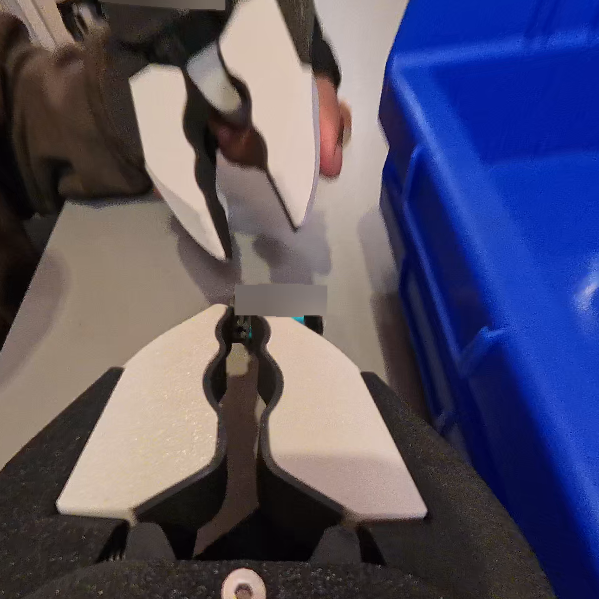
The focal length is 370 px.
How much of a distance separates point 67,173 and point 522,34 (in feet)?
1.093

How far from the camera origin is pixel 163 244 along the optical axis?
0.286 m

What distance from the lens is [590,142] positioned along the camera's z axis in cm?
21.6

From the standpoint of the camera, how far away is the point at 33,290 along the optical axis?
271 mm

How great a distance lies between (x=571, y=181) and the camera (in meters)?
0.207

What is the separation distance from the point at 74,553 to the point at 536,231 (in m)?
0.207

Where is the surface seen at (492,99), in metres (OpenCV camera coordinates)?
(0.084, -0.088, 0.194)

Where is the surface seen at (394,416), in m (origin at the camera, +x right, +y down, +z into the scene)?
(0.020, 0.027, 0.085)

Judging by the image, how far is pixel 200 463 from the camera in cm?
6.7

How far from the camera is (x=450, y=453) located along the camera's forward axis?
0.078 metres

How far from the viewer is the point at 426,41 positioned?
0.177 metres

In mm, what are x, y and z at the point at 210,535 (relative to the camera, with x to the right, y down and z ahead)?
(-42, 109, 158)

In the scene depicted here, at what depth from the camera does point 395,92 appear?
0.171m

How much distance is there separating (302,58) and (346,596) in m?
0.162

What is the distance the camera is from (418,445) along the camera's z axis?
7.9cm
